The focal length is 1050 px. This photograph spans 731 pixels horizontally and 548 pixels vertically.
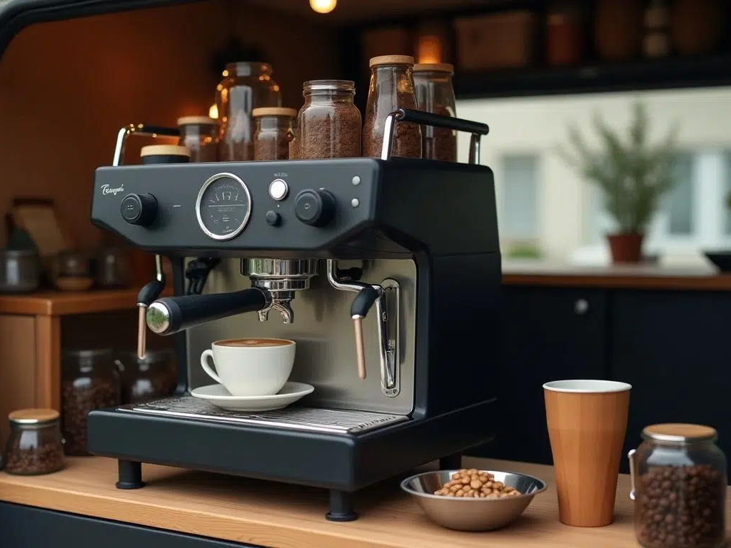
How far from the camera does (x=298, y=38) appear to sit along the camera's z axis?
10.2ft

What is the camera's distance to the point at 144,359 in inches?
73.0

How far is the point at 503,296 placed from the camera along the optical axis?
3496mm

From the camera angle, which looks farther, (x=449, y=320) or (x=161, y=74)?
(x=161, y=74)

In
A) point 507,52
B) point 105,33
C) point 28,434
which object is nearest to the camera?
point 28,434

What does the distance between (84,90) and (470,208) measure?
1030 millimetres

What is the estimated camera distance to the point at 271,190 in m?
1.34

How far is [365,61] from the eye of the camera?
3.33 meters

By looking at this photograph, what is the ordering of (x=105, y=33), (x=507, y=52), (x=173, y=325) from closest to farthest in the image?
(x=173, y=325)
(x=105, y=33)
(x=507, y=52)

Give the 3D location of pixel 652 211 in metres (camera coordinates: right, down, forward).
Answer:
(1.15, -0.25, 4.27)

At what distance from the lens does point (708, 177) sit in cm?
1004

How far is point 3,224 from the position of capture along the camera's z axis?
1993mm

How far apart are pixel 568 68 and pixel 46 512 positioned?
221cm

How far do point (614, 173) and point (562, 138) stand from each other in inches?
231

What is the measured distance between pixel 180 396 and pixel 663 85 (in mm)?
2131

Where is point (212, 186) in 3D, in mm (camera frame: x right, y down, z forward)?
(-205, -117, 1404)

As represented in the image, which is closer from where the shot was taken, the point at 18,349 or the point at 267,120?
the point at 267,120

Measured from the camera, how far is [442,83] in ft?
5.10

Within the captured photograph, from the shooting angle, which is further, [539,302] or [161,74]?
[539,302]

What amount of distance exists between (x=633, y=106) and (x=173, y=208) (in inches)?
173

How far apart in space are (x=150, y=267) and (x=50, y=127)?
417mm

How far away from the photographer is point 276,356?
57.4 inches

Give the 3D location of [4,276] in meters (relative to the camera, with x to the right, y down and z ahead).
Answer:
(-0.66, 0.00, 1.91)
